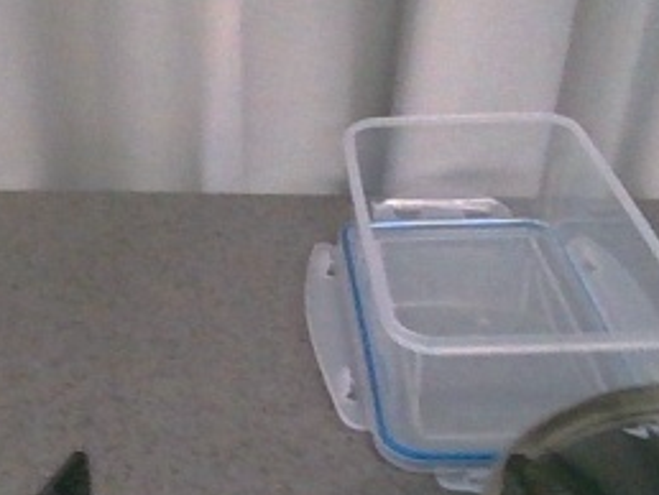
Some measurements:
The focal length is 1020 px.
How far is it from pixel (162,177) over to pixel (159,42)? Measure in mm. approx. 93 millimetres
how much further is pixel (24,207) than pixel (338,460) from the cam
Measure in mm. approx. 170 millimetres
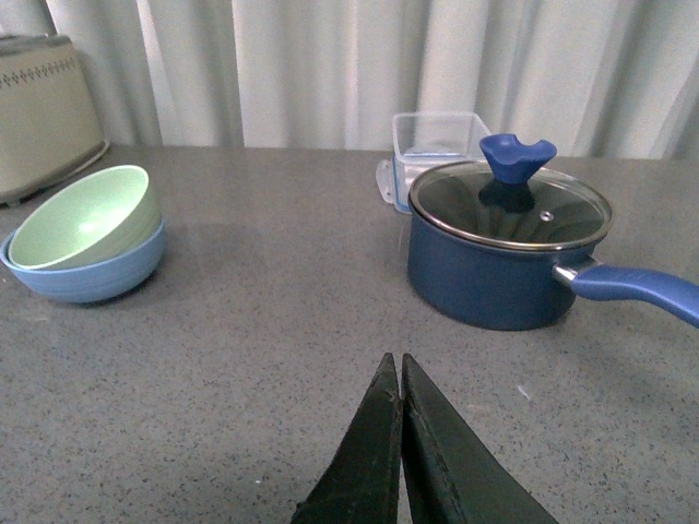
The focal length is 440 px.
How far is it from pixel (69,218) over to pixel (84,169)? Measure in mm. approx. 298 millimetres
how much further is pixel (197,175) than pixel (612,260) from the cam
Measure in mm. approx. 193 millimetres
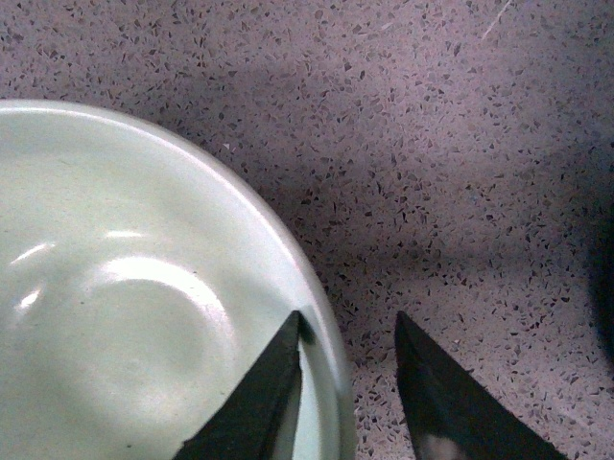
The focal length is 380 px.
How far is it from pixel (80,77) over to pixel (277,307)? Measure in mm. approx. 107 millimetres
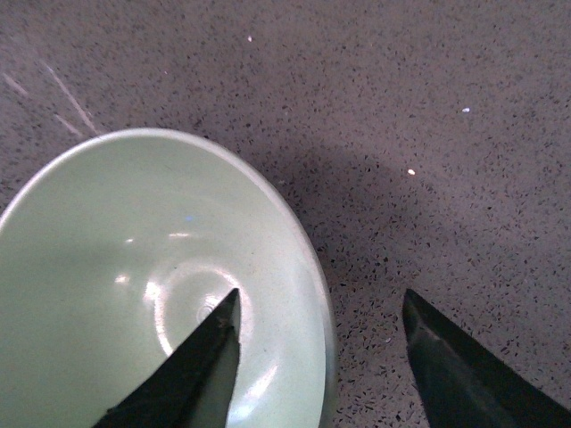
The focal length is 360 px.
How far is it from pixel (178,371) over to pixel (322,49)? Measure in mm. approx. 215 millimetres
